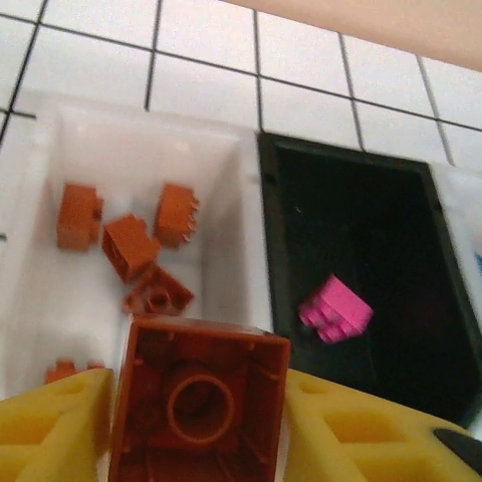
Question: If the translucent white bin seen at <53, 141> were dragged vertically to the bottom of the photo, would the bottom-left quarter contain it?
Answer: yes

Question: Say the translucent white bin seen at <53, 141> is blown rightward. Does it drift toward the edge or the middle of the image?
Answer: the middle

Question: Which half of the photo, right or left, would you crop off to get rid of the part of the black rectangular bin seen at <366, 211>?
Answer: right

